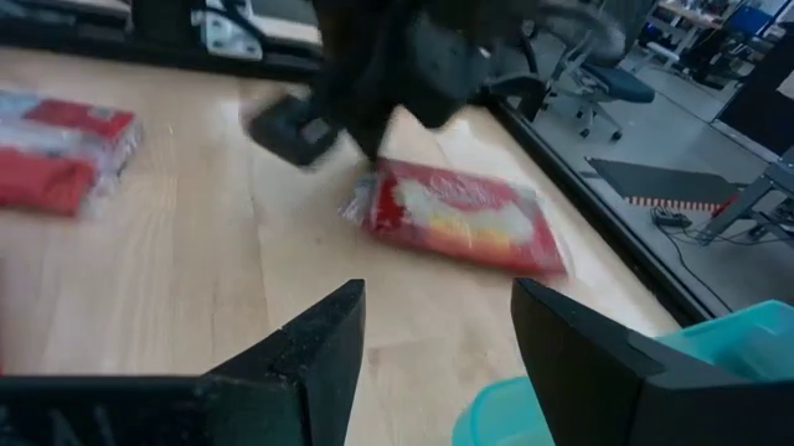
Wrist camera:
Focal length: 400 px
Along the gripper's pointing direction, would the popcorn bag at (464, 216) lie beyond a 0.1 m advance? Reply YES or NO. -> YES
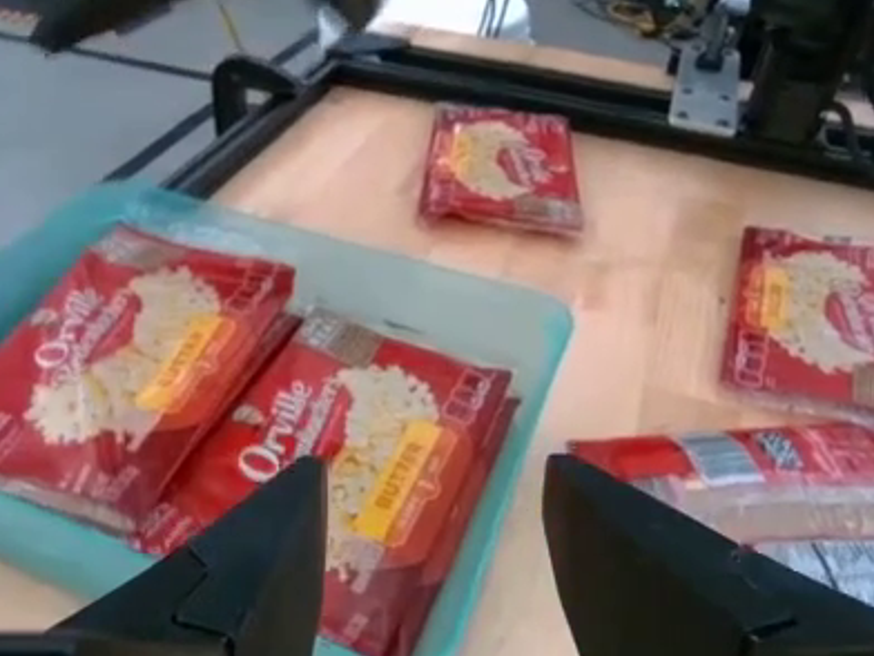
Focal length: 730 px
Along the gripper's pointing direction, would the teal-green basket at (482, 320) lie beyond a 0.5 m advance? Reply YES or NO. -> NO
